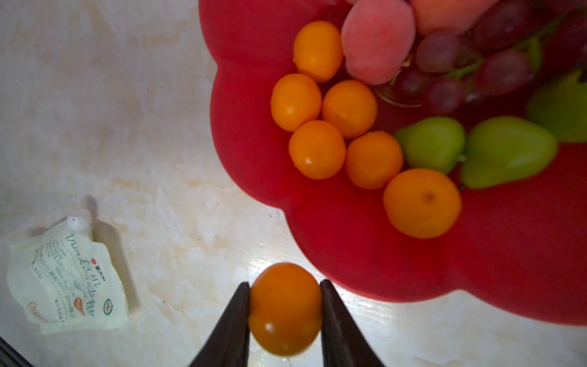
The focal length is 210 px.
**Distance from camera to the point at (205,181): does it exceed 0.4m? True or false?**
false

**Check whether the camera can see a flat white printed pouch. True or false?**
true

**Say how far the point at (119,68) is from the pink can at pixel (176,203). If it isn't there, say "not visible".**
not visible

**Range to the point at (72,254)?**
approximately 0.270m

